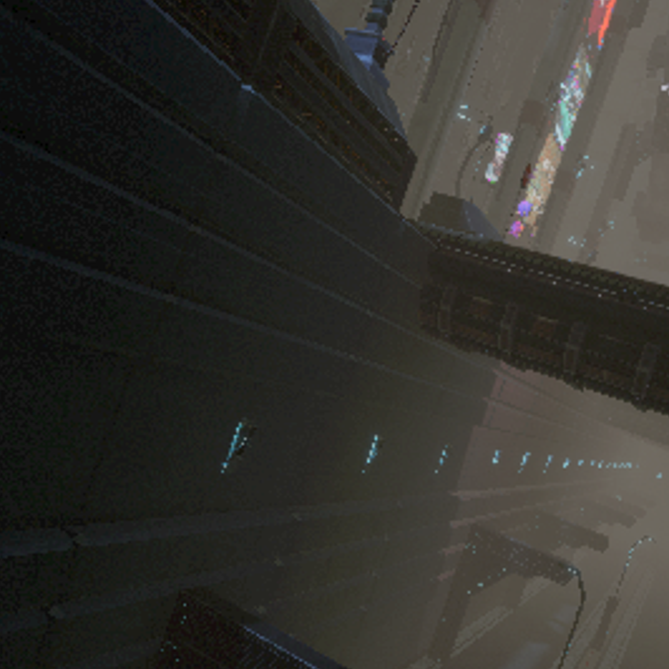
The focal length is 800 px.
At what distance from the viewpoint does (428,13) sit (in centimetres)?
3870

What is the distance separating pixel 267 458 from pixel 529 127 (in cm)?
2617

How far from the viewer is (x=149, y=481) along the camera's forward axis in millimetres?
11015

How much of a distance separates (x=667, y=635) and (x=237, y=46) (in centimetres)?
4613

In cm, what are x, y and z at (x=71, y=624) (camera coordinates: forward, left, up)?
(1012, 332, -365)

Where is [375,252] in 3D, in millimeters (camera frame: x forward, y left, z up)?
(15065, -756, 1535)

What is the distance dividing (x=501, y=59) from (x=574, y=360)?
125 feet

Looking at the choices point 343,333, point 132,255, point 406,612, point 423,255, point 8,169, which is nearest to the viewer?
point 8,169

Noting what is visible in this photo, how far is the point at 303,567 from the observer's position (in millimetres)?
16158

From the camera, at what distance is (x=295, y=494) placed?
50.6 feet

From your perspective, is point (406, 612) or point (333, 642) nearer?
point (333, 642)

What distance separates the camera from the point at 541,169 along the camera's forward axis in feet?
197

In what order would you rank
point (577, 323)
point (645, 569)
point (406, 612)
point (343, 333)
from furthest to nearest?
point (645, 569) → point (406, 612) → point (577, 323) → point (343, 333)

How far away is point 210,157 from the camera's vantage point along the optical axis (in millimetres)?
9652

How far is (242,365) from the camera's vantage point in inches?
464

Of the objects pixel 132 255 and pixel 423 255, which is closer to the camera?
pixel 132 255

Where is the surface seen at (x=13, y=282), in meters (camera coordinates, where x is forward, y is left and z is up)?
(7.65, 3.09, 0.50)

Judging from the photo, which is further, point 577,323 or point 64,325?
point 577,323

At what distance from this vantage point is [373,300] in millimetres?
15381

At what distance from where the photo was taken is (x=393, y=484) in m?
20.2

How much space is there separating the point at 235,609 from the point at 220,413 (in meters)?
2.97

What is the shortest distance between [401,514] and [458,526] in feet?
22.0

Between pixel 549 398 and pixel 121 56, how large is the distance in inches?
1186
